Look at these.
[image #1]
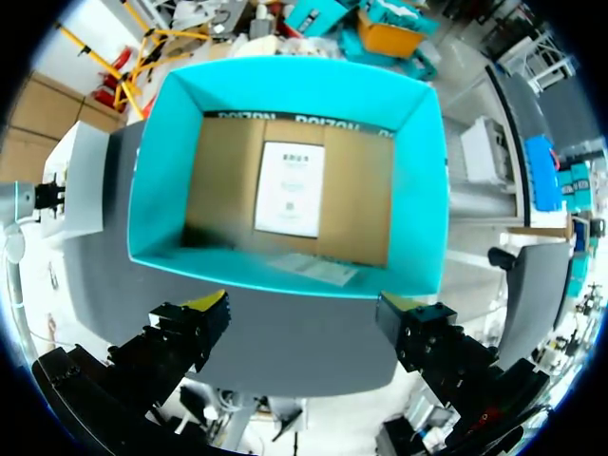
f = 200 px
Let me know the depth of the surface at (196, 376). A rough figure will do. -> 0.35 m.
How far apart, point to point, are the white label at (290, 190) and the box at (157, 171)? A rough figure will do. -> 0.22 m.
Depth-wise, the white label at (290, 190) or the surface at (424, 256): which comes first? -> The surface at (424, 256).
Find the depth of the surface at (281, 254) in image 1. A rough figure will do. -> 0.34 m.
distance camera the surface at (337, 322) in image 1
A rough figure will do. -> 0.35 m.
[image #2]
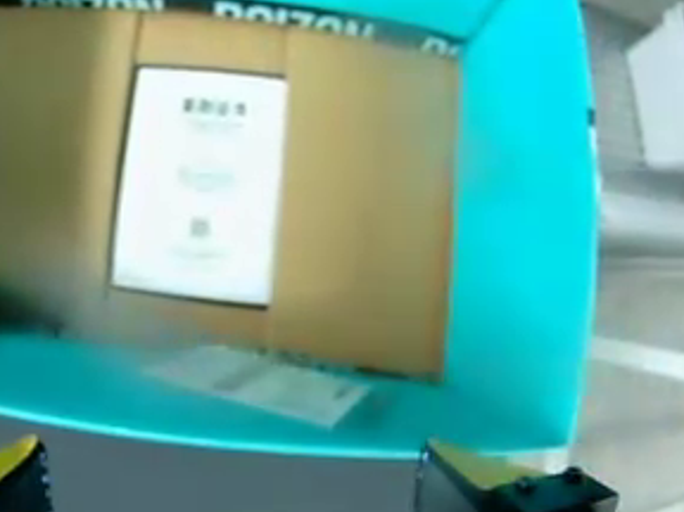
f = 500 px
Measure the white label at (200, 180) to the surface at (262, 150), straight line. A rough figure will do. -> 0.05 m.
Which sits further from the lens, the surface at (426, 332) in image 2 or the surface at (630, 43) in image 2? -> The surface at (630, 43) in image 2.
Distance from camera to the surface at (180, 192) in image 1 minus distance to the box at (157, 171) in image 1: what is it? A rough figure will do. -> 0.07 m.
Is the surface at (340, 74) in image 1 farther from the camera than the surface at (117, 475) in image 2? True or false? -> False.
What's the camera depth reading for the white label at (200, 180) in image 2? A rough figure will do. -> 0.33 m.
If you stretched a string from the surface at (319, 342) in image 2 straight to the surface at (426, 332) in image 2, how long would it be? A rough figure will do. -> 0.08 m.
